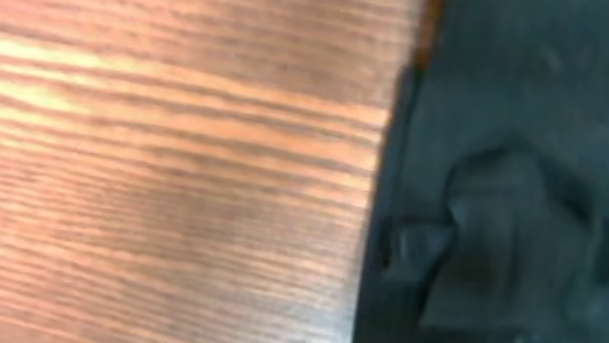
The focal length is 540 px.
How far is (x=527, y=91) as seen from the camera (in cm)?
14.9

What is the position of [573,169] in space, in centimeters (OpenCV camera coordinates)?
(8.0, -0.1, 14.8)

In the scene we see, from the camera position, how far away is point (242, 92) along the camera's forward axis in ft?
0.587

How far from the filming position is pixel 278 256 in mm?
185

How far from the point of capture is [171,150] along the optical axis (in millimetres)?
187

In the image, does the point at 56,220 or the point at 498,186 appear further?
the point at 56,220

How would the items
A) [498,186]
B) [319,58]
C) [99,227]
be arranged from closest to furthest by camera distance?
[498,186] < [319,58] < [99,227]

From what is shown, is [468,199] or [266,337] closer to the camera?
[468,199]

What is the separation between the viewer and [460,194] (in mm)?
153

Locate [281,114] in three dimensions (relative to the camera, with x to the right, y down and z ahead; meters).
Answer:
(-0.007, -0.018, 0.177)

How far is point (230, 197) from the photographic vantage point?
186 mm

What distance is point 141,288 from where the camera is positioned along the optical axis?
7.81 inches

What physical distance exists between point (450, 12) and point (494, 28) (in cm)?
1.4

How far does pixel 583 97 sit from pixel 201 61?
4.66 inches

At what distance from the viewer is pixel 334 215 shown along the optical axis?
17.9 centimetres

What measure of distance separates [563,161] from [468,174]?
2.9 cm

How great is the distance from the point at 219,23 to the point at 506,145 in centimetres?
9.7

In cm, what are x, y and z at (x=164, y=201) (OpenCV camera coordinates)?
(-4.6, 1.0, 19.1)

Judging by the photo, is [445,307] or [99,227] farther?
[99,227]

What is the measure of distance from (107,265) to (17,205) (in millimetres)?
37

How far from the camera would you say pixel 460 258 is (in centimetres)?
15.0

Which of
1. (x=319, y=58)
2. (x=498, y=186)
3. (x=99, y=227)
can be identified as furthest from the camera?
(x=99, y=227)

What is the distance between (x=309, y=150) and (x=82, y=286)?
0.319 ft
